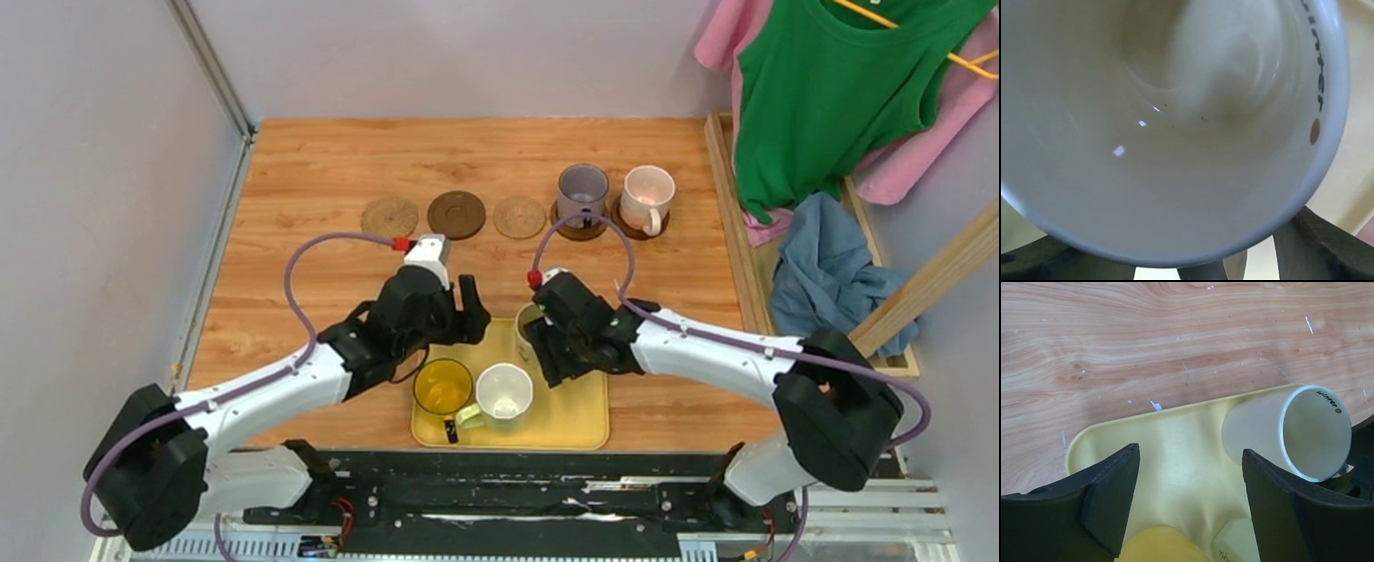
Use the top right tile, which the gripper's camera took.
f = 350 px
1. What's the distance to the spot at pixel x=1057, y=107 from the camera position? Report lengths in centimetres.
Roughly 10.3 centimetres.
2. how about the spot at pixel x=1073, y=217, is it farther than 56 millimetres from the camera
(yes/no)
Yes.
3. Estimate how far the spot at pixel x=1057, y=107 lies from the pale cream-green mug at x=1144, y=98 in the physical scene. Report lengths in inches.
Roughly 2.0 inches.
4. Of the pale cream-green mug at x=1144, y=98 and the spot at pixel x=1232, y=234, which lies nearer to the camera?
The spot at pixel x=1232, y=234.
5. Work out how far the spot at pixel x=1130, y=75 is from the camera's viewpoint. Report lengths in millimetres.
Roughly 150 millimetres.
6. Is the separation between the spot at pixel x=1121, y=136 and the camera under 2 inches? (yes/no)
No.
